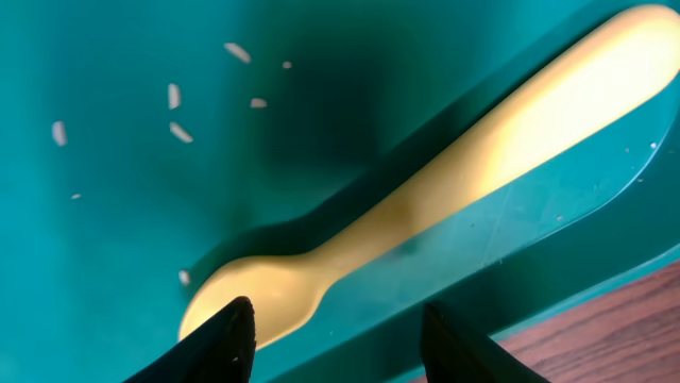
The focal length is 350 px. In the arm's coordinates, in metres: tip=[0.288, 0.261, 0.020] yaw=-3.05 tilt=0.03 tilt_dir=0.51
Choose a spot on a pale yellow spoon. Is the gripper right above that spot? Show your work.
Pale yellow spoon: pixel (617, 68)
Where the gripper would land: (338, 274)
Error right in the image ≈ 0.063 m
Error up in the image ≈ 0.064 m
Image right, in the arm's axes = (cos(yaw), sin(yaw)) = (cos(-3.05), sin(-3.05)) = (-0.996, -0.091)
Image up, in the arm's axes = (-sin(yaw), cos(yaw)) = (0.091, -0.996)
Move = error right · image right + error up · image up = 0.063 · (-0.996, -0.091) + 0.064 · (0.091, -0.996) = (-0.057, -0.069) m
New position = tip + move = (0.288, 0.261) + (-0.057, -0.069) = (0.231, 0.192) m
Distance to move = √((-0.057)² + (-0.069)²) = 0.089 m
Lined up (within 0.02 m)? 0.089 ≥ 0.02, so no
